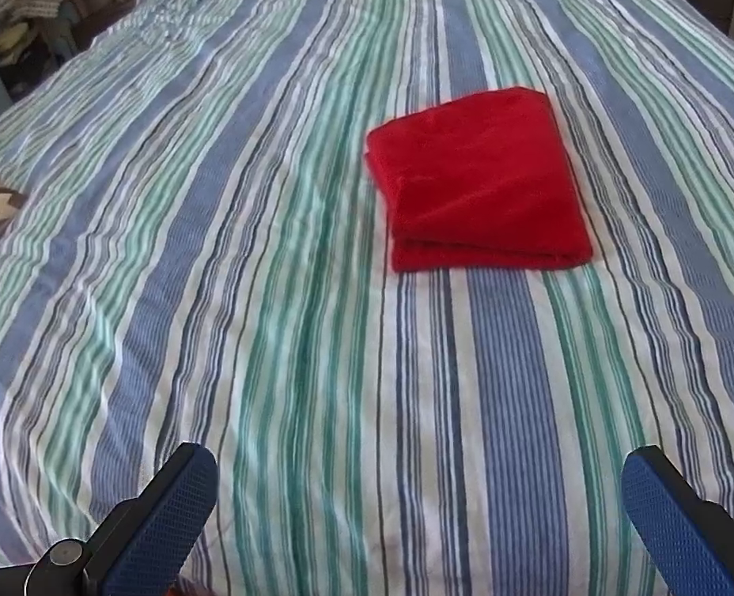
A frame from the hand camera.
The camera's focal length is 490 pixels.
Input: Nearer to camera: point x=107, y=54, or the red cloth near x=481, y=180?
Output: red cloth near x=481, y=180
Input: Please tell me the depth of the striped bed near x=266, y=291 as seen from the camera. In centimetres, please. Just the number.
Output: 43.9
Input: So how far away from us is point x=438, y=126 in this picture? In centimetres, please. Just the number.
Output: 50.8
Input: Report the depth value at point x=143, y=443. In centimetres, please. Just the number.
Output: 35.9
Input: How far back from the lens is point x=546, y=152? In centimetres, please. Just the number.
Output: 45.0
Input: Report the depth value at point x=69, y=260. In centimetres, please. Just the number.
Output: 52.6
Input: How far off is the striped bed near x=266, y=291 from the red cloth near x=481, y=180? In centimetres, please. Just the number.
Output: 22.3
